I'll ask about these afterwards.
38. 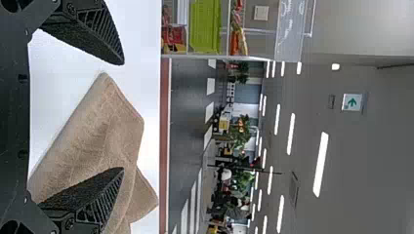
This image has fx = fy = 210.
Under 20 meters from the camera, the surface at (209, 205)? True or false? true
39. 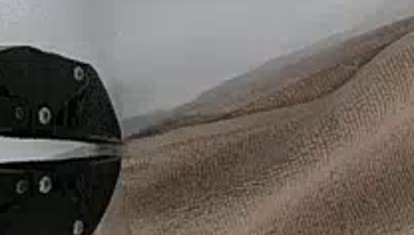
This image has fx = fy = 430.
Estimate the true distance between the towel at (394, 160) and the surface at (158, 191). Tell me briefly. Around 0.13 meters, point to point.
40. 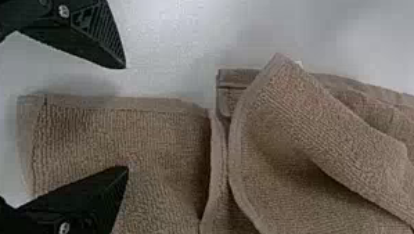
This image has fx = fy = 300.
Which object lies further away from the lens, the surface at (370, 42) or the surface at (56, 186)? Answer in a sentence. The surface at (370, 42) is farther.
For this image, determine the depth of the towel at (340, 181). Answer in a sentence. The depth is 0.20 meters.
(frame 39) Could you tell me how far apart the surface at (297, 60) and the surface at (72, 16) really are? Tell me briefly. About 0.10 meters apart.
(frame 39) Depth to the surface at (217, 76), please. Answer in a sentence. The camera is 0.21 meters from the surface at (217, 76).
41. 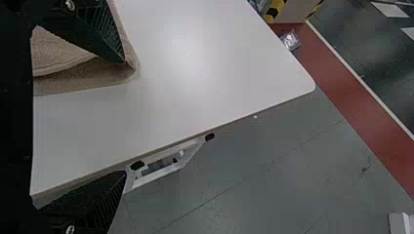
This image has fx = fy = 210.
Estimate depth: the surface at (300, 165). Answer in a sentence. I'd estimate 1.46 meters.
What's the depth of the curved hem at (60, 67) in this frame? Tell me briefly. Roughly 0.28 meters.
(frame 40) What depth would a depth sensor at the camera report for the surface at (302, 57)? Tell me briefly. About 0.25 meters from the camera.
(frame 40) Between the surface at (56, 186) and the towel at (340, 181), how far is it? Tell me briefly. approx 0.18 meters
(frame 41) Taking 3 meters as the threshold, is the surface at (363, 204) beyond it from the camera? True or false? false
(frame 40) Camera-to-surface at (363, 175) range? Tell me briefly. Depth: 0.19 meters.
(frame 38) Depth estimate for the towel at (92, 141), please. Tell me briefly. About 0.32 meters from the camera.
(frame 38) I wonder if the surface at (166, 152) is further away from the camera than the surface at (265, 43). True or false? true
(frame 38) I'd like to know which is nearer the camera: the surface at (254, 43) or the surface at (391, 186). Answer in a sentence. That's the surface at (254, 43).
